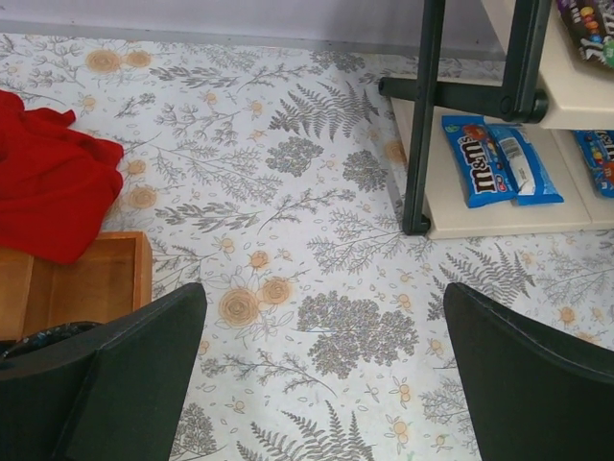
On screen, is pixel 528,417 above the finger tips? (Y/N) N
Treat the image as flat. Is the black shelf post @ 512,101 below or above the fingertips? above
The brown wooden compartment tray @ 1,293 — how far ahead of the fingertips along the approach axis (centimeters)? 11.6 cm
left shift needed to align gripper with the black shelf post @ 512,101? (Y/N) N
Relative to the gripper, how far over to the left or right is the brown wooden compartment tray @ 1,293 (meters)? left by 0.300 m
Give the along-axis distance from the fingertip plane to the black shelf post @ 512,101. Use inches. 7.5 in
